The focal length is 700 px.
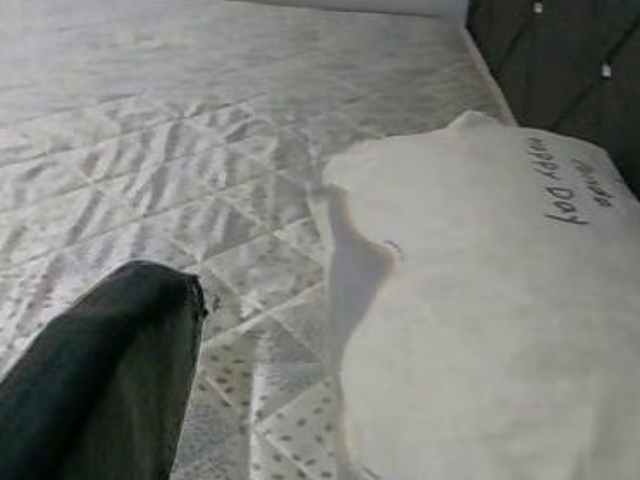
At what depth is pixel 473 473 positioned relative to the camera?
37.6 centimetres

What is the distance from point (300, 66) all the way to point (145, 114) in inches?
11.43

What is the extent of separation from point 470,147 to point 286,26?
75.2 centimetres

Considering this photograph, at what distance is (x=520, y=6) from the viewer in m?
1.051

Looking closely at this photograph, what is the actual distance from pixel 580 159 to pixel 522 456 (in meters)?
0.345

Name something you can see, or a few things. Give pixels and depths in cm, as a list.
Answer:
- pillow (515, 356): 41.9 cm

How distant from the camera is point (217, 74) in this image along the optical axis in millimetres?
1096

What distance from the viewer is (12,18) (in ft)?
3.992

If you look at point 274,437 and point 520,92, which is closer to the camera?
point 274,437

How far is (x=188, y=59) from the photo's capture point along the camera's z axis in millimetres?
1136

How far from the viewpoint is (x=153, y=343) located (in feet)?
0.276

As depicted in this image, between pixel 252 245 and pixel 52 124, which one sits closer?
pixel 252 245

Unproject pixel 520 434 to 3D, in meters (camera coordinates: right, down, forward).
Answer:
(0.112, 0.109, 0.382)

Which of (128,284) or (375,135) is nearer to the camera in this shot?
(128,284)

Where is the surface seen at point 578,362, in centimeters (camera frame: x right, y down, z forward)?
(15.4, 7.3, 40.5)

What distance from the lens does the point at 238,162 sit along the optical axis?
88.9cm

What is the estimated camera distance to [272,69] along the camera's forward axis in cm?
113.1

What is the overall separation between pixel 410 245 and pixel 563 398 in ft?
0.594
